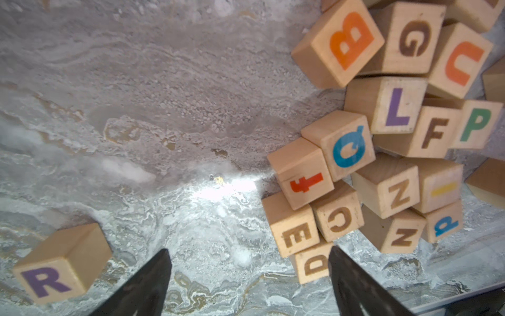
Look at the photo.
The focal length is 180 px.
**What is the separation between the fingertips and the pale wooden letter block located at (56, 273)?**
115 millimeters.

